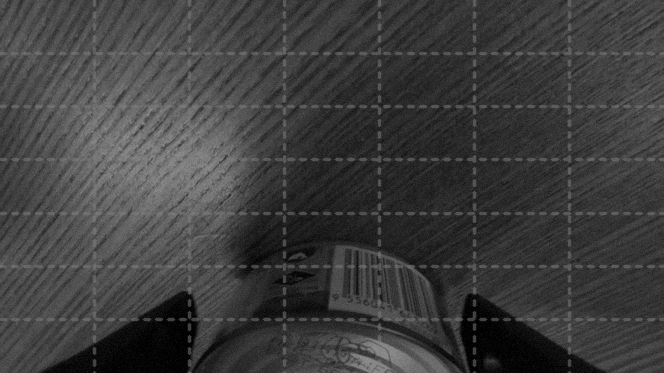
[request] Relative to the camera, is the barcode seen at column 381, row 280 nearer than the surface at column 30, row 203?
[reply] yes
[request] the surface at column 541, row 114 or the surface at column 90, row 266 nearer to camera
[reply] the surface at column 541, row 114
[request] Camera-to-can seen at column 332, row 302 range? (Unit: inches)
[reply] around 3.1 inches
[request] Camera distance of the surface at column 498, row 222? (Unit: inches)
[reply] around 3.8 inches
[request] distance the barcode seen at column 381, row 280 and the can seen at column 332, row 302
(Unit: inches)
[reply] around 0.6 inches
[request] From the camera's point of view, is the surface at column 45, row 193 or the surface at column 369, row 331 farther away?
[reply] the surface at column 45, row 193
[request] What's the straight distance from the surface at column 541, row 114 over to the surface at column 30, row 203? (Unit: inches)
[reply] around 6.2 inches
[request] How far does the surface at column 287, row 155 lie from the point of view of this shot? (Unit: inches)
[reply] around 3.7 inches
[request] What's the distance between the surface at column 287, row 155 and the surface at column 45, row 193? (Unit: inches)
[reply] around 3.2 inches
